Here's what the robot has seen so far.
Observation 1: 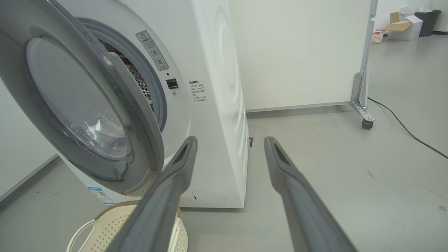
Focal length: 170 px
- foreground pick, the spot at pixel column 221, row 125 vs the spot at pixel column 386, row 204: the spot at pixel column 221, row 125
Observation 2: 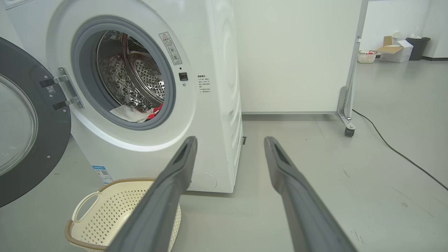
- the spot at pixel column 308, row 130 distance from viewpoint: 93 centimetres
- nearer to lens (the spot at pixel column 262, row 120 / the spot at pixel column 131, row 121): the spot at pixel column 131, row 121
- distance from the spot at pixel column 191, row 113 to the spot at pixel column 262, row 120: 76 centimetres
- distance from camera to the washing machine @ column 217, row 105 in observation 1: 35 centimetres
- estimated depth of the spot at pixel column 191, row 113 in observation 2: 47 centimetres
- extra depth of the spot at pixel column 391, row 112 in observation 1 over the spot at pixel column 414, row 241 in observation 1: 39 centimetres
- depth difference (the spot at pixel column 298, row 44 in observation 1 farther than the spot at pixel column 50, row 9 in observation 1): 54 centimetres
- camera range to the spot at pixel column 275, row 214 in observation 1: 53 centimetres
